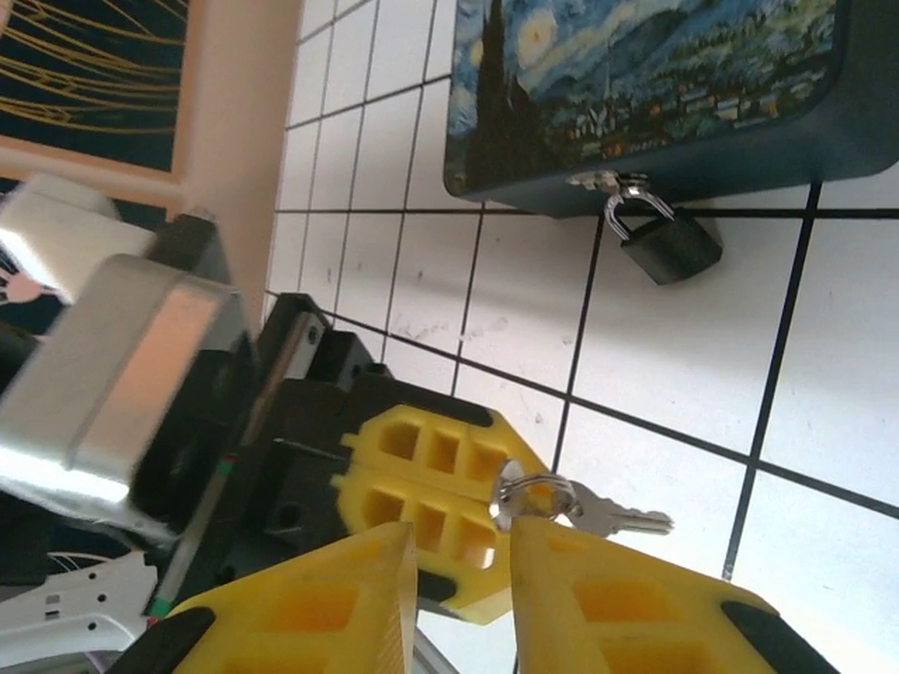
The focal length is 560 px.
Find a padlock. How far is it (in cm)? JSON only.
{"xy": [672, 247], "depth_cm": 23.2}
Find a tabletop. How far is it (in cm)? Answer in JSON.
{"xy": [843, 421], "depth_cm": 19.8}
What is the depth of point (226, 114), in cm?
68.5
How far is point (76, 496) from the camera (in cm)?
8.2
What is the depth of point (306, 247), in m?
0.601
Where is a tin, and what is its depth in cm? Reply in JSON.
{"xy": [660, 84], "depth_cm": 18.2}
